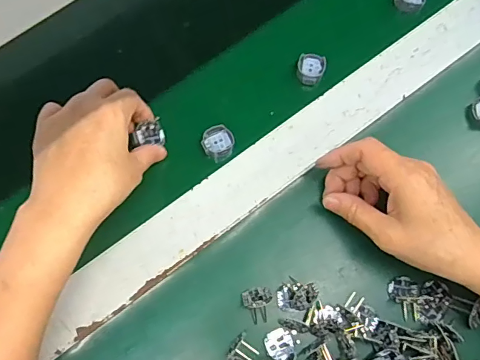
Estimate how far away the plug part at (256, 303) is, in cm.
36.8
